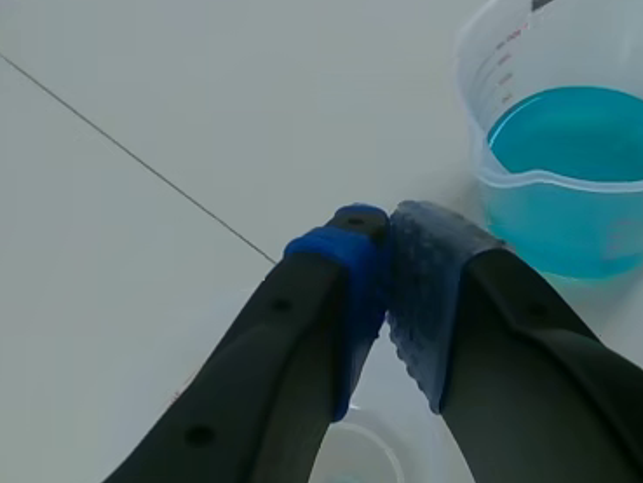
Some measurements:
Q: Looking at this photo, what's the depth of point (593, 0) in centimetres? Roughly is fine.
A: about 25 cm
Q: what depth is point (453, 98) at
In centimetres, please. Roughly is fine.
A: about 33 cm
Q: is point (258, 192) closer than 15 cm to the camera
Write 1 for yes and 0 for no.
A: 0
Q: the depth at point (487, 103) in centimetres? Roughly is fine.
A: about 26 cm
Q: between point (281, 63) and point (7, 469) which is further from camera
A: point (281, 63)
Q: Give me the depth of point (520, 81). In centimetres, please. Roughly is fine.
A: about 27 cm
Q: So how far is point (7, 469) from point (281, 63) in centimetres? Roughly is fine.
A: about 23 cm
